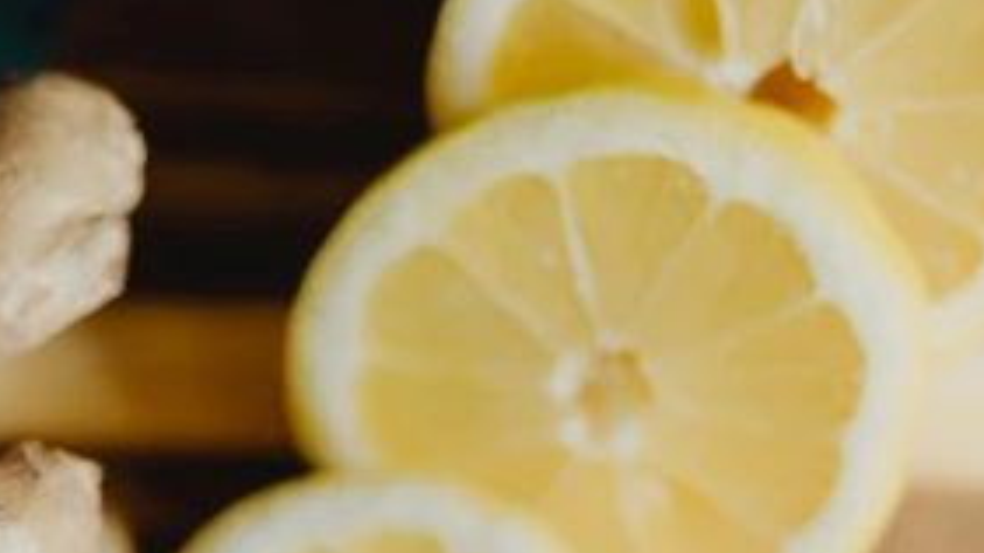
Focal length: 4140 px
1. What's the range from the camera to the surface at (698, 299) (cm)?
41.0
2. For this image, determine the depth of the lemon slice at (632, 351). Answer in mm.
416
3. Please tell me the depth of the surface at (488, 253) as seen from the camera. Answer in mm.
413
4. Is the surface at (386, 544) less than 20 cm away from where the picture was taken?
No.
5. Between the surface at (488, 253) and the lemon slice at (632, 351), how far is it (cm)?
1.8
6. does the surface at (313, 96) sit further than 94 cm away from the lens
No.
